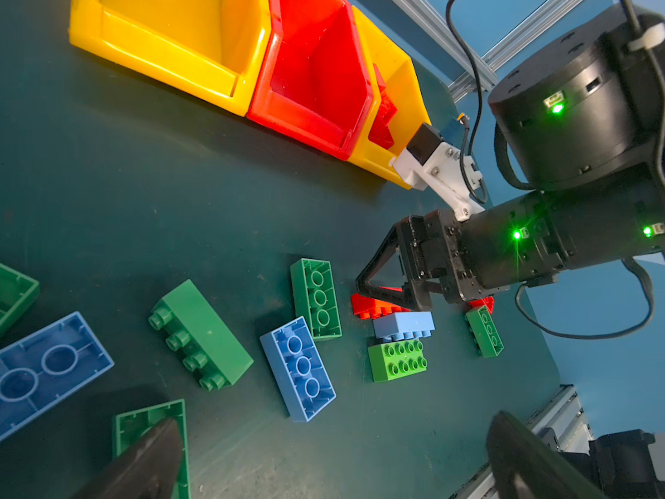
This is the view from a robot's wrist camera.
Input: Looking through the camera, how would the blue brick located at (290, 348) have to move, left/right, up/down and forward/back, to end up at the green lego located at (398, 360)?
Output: right: 3.8 inches; down: 1.1 inches; forward: 2.5 inches
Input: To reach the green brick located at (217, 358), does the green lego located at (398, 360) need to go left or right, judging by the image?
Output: left
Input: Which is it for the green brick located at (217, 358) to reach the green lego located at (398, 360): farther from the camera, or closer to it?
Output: farther
